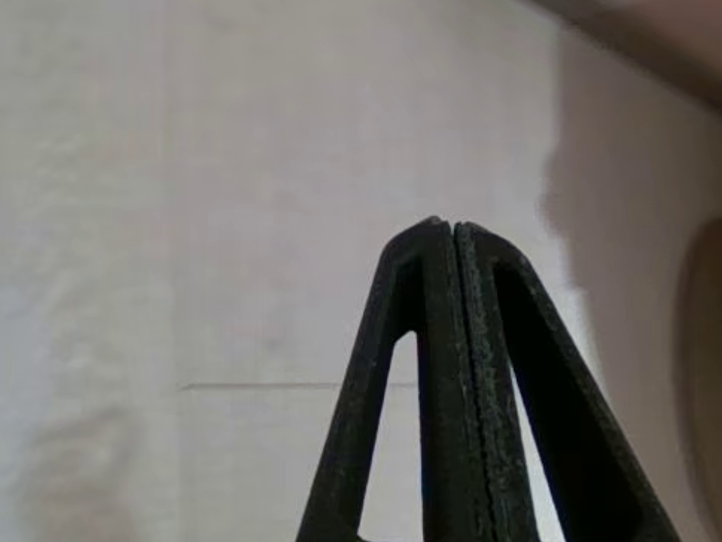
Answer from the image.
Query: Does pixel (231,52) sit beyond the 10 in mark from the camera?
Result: yes
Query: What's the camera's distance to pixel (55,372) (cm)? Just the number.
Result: 38.2
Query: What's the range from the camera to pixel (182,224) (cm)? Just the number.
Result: 44.6
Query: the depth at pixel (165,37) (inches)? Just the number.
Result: 18.0
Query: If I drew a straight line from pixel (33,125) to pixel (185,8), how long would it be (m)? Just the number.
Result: 0.113
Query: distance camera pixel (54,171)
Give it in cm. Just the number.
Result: 39.7
